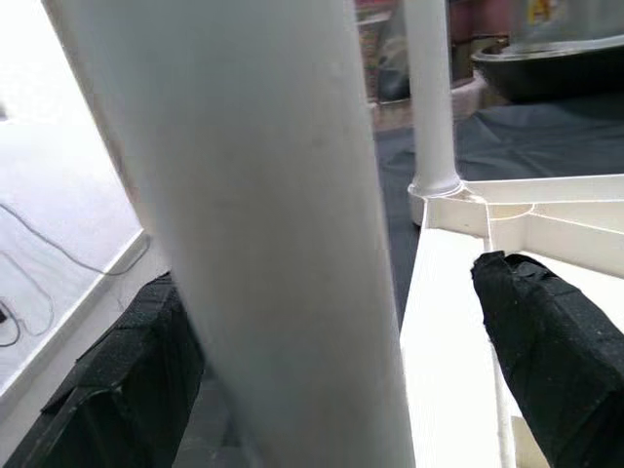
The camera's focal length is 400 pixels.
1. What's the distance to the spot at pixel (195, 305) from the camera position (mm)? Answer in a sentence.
The spot at pixel (195, 305) sits about 71 mm away.
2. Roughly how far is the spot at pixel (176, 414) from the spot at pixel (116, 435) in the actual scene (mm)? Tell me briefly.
roughly 15 mm
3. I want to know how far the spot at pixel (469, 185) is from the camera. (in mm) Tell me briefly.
361 mm or so.
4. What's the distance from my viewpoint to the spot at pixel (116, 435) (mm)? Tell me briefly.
Roughly 62 mm from the viewpoint.
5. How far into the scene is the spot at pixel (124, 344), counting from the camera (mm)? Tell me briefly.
67 mm or so.
